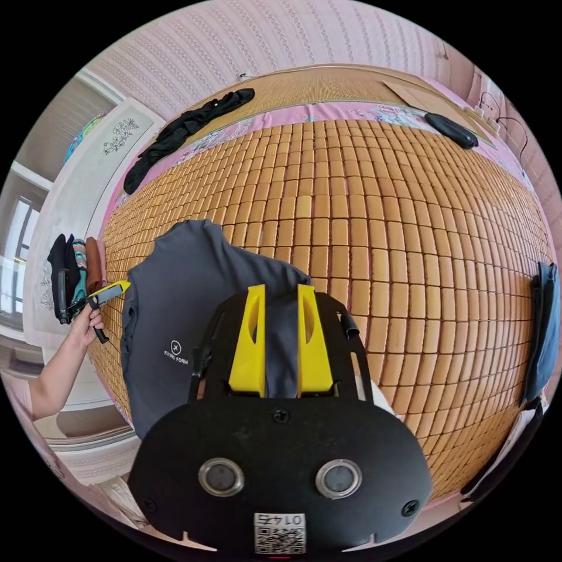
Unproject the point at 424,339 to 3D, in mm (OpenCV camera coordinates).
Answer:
(140, 52, 118)

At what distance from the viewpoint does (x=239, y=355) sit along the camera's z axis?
68 millimetres

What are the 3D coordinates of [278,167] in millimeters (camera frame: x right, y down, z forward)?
(-5, -177, 207)

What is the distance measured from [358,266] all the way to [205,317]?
188 millimetres

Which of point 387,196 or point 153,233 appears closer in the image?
point 387,196

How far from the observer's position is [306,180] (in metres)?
0.19

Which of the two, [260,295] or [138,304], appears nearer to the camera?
[260,295]

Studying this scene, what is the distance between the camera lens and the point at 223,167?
24.9cm

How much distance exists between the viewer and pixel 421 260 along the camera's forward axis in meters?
0.13

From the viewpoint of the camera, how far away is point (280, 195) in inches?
7.63

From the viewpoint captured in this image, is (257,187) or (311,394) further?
(257,187)

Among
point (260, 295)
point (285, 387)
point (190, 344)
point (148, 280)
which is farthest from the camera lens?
point (148, 280)

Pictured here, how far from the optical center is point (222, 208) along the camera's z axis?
0.718 ft

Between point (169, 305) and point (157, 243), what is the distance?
0.12 m

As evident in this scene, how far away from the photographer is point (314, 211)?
0.17 meters

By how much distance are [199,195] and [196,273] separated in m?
0.15

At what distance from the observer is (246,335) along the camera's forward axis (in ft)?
0.25

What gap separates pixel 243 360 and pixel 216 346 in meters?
0.02

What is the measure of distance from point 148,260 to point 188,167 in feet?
0.80

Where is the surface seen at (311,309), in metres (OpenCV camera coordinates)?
(0.017, 0.013, 0.092)

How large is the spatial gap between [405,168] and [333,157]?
0.10 m

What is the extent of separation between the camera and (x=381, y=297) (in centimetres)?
13.9

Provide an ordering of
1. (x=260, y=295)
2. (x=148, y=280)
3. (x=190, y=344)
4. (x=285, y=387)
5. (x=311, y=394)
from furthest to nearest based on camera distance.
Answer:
(x=148, y=280)
(x=190, y=344)
(x=285, y=387)
(x=260, y=295)
(x=311, y=394)
